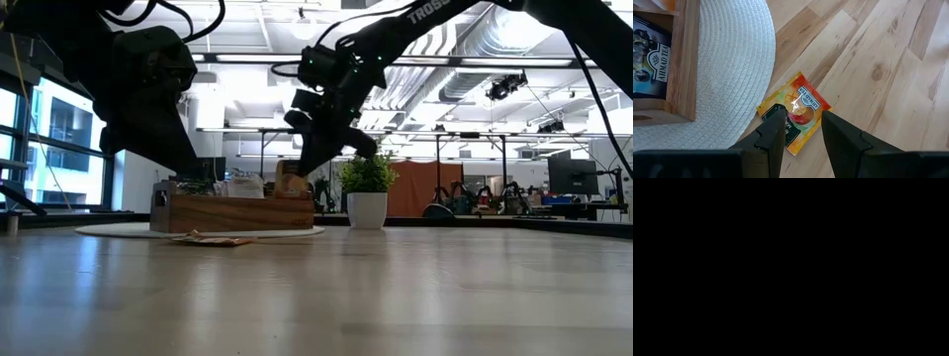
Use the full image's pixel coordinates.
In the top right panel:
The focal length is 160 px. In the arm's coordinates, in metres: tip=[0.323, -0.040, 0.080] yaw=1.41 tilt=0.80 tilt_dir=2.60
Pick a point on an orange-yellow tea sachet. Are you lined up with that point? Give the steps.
Orange-yellow tea sachet: at (798, 106)
Where the gripper would land if it went straight down: (777, 131)
Gap right in the picture ≈ 0.024 m
Gap up in the picture ≈ 0.031 m
Picture right, in the arm's axes = (cos(yaw), sin(yaw)) = (cos(1.41), sin(1.41)) = (0.160, 0.987)
Picture up, in the arm's axes = (-sin(yaw), cos(yaw)) = (-0.987, 0.160)
Move = gap right × picture right + gap up × picture up = 0.024 × (0.160, 0.987) + 0.031 × (-0.987, 0.160) = (-0.027, 0.029) m
Target = tip + move = (0.323, -0.040) + (-0.027, 0.029) = (0.296, -0.011) m
Distance to move = √((-0.027)² + 0.029²) = 0.040 m
Lined up (within 0.02 m)? 0.040 ≥ 0.02, so no
